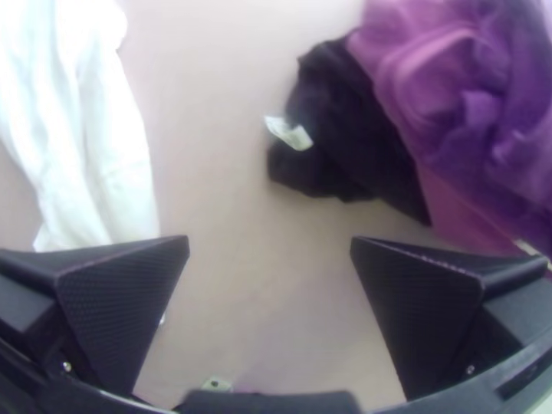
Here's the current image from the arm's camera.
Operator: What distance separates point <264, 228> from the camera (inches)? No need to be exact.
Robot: about 9 in
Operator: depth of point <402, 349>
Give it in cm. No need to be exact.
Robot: about 7 cm
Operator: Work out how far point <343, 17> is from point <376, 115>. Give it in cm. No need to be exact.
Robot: about 13 cm
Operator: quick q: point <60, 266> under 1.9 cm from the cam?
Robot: no
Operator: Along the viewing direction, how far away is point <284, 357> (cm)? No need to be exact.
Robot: about 24 cm
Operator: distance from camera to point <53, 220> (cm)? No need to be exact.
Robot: about 18 cm
